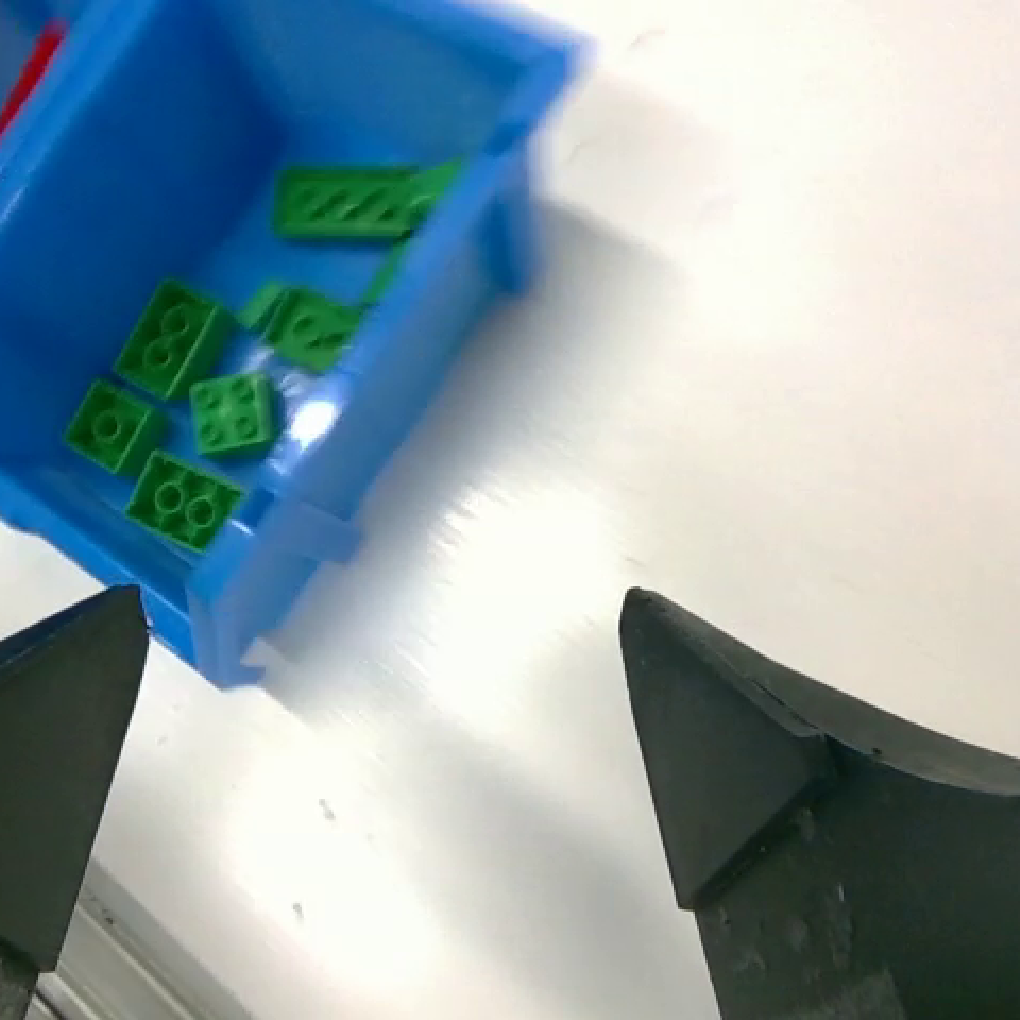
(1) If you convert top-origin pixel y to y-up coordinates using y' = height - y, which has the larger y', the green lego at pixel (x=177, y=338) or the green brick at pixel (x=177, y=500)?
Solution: the green lego
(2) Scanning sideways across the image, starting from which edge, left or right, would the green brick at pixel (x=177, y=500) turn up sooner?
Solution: left
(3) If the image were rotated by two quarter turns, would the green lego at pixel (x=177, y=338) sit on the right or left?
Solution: right
